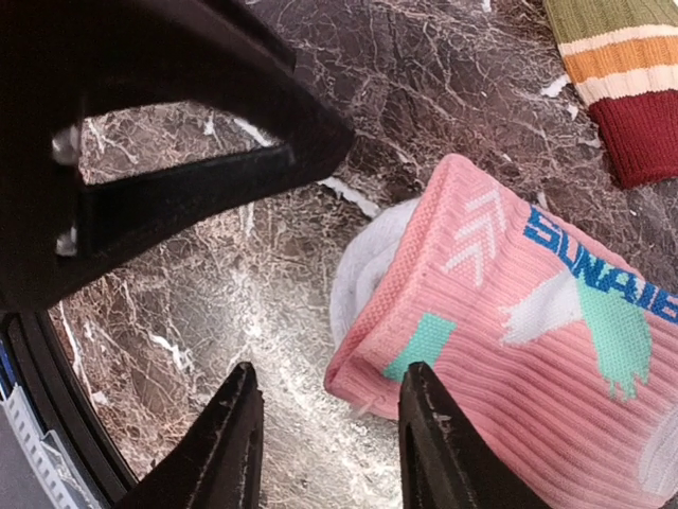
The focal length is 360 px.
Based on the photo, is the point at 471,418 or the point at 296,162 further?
the point at 471,418

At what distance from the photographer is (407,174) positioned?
0.148m

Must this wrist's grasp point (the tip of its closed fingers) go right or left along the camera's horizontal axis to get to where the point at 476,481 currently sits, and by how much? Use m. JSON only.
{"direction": "right", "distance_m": 0.020}

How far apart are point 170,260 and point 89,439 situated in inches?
5.52

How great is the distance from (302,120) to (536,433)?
11.6 cm

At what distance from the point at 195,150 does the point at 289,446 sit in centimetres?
15.4

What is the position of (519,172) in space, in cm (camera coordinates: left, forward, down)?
(-8.0, 13.5, -3.5)

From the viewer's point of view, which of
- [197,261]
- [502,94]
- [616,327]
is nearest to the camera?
[616,327]

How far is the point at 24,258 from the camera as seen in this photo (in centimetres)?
4.7

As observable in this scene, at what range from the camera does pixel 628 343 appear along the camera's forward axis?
8.8cm

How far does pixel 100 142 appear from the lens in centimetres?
20.1

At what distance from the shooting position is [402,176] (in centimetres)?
14.8

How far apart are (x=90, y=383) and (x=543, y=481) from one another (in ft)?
0.783

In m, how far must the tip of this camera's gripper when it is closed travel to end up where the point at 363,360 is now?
0.018

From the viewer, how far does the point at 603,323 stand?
0.318 feet

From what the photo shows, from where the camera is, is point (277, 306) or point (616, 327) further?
point (277, 306)

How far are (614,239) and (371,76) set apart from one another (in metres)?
0.132

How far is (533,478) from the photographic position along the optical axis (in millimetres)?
91

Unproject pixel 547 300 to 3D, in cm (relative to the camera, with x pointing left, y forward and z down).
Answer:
(-7.2, 10.5, 1.5)

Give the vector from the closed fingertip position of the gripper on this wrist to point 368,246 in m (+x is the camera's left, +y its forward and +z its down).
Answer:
(-0.012, 0.036, -0.033)

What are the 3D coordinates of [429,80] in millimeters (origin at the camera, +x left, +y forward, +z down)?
(-46, 149, -80)

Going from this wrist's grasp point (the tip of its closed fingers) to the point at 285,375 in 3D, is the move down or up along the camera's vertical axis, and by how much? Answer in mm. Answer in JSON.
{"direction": "down", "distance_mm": 23}

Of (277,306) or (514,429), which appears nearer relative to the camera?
(514,429)

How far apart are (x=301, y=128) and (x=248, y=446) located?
6.7cm

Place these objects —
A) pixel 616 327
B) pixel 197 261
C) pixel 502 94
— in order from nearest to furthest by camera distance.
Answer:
pixel 616 327 → pixel 502 94 → pixel 197 261

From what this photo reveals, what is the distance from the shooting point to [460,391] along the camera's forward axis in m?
0.110

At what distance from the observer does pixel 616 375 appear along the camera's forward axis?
0.086m
